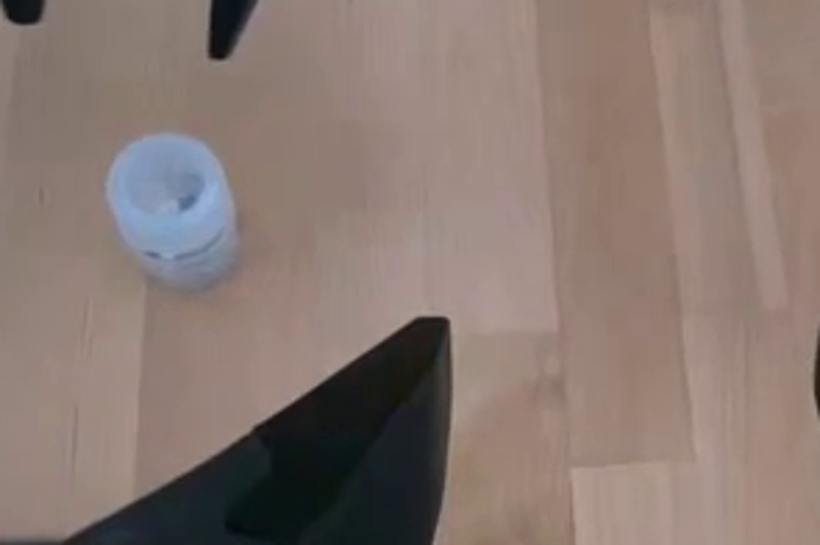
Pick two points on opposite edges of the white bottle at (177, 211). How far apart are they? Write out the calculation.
Real span ≈ 3.0 cm
Opposite edges: (121, 231), (229, 194)
Span in the image = sqrt((229 - 121)^2 + (231 - 194)^2) = 114 px
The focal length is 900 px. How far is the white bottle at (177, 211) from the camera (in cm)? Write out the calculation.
Distance = focal length * real span / span in the image = 900 * 3.0 / 114 = 23.7 cm
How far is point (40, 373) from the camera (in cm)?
27.9
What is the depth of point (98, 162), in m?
0.30
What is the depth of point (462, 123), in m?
0.34
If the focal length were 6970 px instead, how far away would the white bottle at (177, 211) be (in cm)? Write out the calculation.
Distance = focal length * real span / span in the image = 6970 * 3.0 / 114 = 183.4 cm
